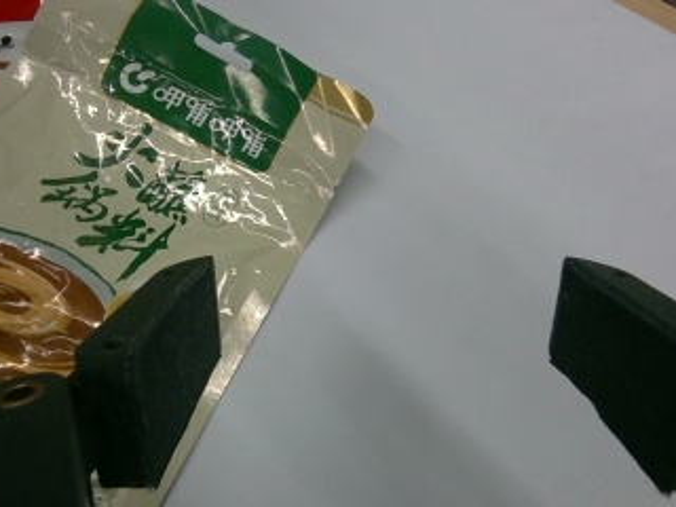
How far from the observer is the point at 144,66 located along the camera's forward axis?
0.177 m

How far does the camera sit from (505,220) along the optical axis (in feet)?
0.638

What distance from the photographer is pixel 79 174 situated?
16.0 cm

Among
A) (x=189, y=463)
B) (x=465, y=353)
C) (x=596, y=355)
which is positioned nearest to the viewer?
(x=596, y=355)

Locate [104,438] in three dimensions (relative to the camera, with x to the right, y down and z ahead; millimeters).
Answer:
(-34, 27, 67)

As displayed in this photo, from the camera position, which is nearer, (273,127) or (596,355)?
(596,355)

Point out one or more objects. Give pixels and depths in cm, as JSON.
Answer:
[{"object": "cream pouch", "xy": [113, 191], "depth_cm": 16.1}]

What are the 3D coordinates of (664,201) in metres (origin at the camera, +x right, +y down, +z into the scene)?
(0.153, -0.024, 0.211)

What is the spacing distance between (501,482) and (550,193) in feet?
0.417

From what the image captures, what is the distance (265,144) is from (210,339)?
0.103 m

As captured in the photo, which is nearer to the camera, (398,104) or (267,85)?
(267,85)

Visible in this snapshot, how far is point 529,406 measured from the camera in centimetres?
15.3

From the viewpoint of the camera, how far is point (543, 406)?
153 millimetres

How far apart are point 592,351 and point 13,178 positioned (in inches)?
6.73

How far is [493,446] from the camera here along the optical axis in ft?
0.475

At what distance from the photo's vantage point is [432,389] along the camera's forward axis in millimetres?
152

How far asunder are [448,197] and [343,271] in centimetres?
6.1

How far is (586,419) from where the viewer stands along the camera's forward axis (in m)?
0.153
